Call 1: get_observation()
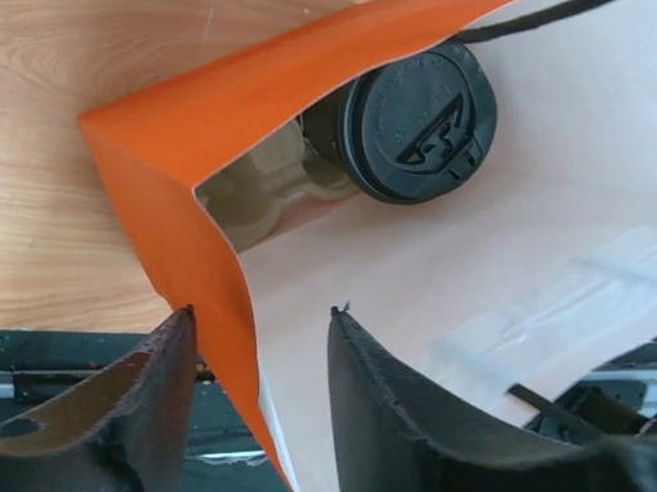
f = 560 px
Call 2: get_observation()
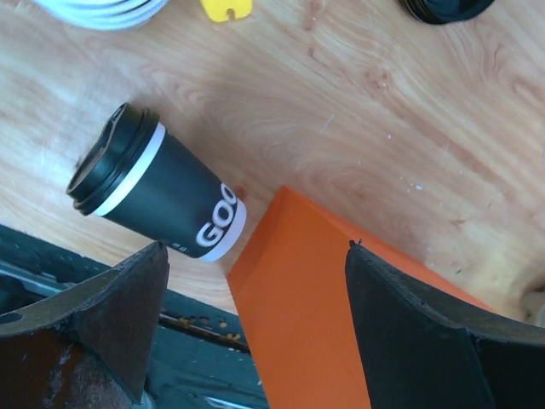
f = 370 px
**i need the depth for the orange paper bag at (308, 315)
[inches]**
9.0 inches.

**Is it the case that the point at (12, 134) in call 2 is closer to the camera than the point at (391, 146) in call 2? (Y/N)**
Y.

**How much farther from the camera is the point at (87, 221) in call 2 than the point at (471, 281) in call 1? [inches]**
2.7 inches.

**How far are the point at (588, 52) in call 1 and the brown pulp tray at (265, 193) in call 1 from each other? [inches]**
7.6 inches.

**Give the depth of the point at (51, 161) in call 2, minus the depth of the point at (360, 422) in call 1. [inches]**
7.7 inches.

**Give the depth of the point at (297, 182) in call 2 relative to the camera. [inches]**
14.2 inches.

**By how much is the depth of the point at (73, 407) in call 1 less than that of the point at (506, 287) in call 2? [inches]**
16.1 inches.

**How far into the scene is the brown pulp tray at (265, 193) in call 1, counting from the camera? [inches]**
14.2 inches.

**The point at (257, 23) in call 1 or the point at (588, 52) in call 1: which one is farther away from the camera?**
The point at (257, 23) in call 1.

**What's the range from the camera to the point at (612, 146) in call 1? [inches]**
10.5 inches.

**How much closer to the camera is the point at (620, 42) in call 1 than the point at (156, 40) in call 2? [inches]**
2.0 inches.

